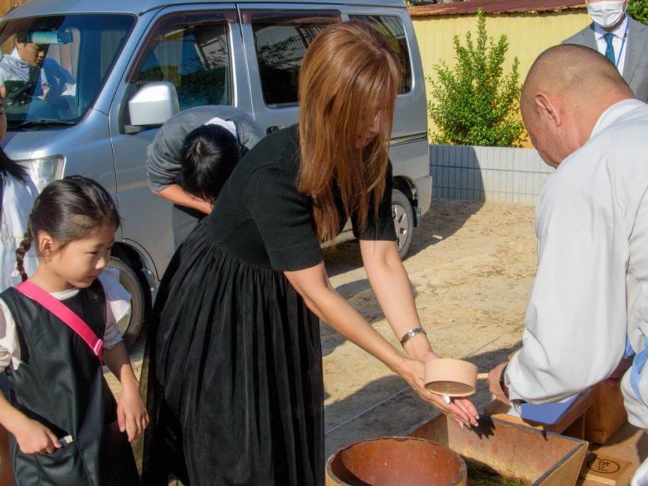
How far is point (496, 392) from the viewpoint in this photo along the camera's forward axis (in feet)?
7.77

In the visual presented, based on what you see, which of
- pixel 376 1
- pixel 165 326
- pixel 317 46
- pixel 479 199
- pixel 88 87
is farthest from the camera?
pixel 479 199

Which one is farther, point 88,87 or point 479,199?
point 479,199

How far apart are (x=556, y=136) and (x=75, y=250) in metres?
1.34

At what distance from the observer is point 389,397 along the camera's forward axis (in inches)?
184

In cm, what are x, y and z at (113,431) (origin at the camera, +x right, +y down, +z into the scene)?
(-62, 56, 254)

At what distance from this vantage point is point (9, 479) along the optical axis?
285cm

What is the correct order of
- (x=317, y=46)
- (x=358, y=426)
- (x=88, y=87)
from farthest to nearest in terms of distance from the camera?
1. (x=88, y=87)
2. (x=358, y=426)
3. (x=317, y=46)

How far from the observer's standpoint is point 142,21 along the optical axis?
17.2 ft

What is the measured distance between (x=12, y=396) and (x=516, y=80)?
1009 cm

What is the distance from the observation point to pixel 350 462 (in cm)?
239

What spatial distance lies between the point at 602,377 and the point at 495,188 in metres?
8.62

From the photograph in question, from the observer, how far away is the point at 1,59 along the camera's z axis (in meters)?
5.42

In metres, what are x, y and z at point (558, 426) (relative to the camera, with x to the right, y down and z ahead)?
(0.77, 0.60, 2.81)

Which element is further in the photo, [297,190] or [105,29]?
[105,29]

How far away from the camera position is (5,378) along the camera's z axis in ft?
8.82

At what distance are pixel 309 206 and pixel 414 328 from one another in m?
0.58

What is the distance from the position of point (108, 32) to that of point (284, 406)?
3.39 metres

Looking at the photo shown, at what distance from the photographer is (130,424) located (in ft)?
8.25

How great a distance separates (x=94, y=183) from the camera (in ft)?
8.34

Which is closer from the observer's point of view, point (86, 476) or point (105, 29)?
point (86, 476)

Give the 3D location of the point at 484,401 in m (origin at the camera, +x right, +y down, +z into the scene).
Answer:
(0.87, 0.86, 4.63)

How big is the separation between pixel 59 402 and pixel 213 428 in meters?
0.47
